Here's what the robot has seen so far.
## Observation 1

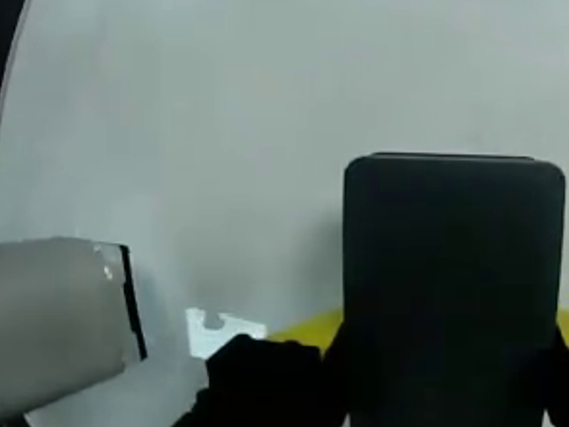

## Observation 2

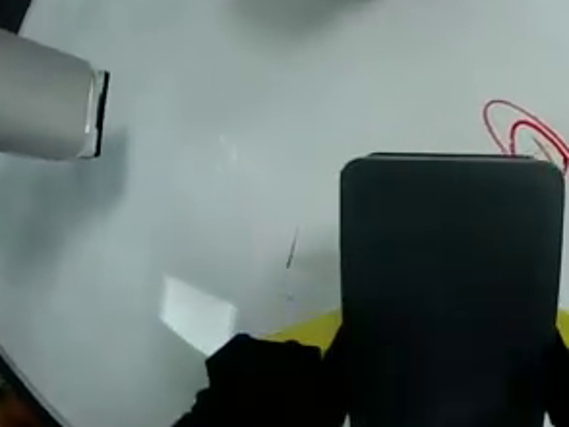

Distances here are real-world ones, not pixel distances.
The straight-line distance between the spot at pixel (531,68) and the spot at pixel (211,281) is 20 centimetres.
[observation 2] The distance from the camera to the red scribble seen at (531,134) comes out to 16 centimetres.
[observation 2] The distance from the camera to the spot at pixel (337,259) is 20 centimetres.
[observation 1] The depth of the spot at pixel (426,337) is 8 centimetres.
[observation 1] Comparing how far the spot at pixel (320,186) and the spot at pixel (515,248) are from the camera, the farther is the spot at pixel (320,186).
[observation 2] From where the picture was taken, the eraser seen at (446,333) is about 8 centimetres away.
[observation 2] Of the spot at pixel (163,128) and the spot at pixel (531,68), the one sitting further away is the spot at pixel (163,128).
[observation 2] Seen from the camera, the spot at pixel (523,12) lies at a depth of 16 centimetres.
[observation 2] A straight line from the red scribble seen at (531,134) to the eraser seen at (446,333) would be 12 centimetres long.
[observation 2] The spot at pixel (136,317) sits 26 centimetres from the camera.
